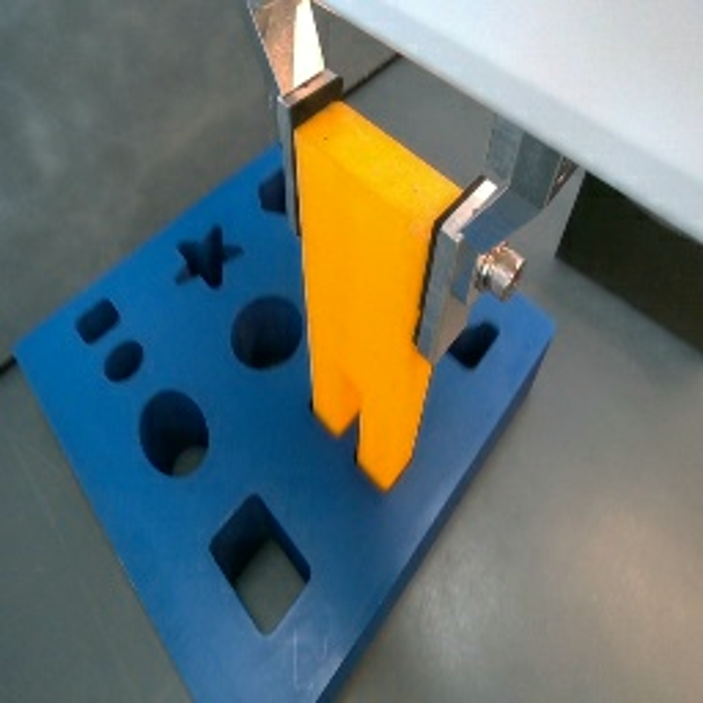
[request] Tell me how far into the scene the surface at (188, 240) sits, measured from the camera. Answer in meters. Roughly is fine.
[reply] The depth is 0.29 meters.
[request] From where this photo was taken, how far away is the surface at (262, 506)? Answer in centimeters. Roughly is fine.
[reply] Estimated at 21 centimeters.
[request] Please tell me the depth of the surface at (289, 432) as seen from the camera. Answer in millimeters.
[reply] About 217 millimeters.
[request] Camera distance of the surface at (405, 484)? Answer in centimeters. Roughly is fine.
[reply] The camera is 20 centimeters from the surface at (405, 484).
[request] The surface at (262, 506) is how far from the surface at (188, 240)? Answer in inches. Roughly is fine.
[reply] Best guess: 6 inches.
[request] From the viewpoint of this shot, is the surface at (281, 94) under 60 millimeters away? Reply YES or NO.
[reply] NO.
